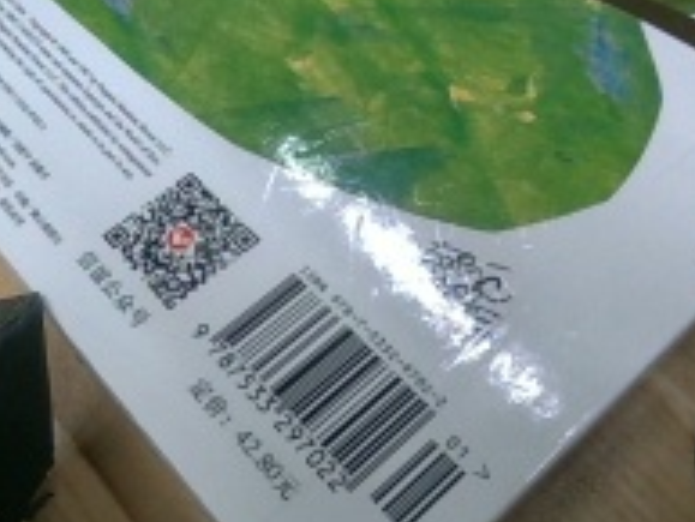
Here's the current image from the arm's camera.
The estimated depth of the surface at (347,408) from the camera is 96 mm.
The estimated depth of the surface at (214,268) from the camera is 104 mm.
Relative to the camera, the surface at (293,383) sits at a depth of 97 mm.
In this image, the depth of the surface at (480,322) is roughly 100 mm.
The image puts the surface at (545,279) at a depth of 94 mm.
